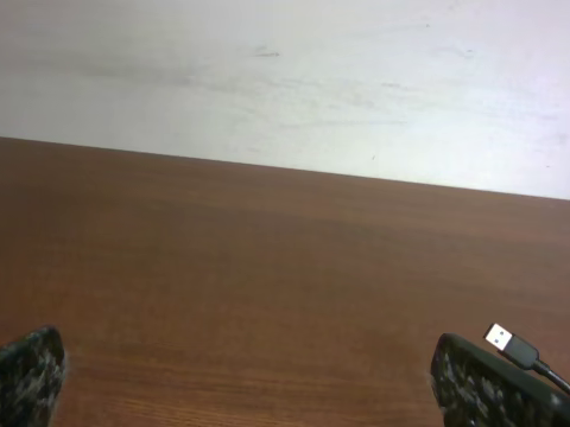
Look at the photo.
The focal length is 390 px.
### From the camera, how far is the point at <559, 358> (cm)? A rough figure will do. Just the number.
34

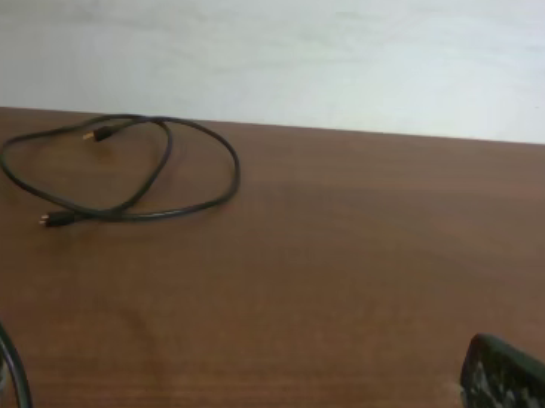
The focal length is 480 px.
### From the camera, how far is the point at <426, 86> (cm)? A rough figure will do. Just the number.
61

